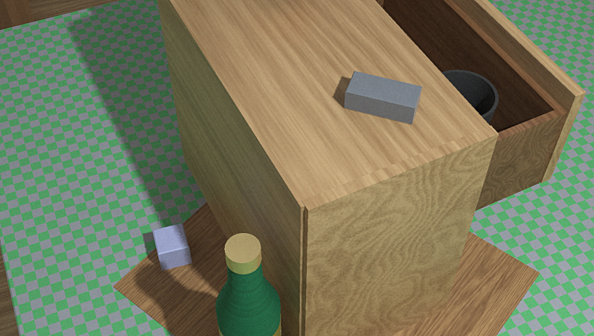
> If I'm looking through this camera, how far away is the bottle @ (246, 292)?
I'd estimate 65.0 centimeters.
> Would the spot at (284, 315) be more than 130 centimeters from the camera in this shot?
No
> 100 centimeters: is the spot at (444, 103) farther than that from the camera?
No
> Looking at this photo, what's the depth of the block @ (382, 97)?
Close to 62.5 centimeters.
> I'd like to know the distance between the bottle @ (246, 292) and the block @ (382, 97).
Close to 20.3 centimeters.
> Between the spot at (570, 43) and the spot at (444, 103), what's the distance?
It's about 59.1 centimeters.
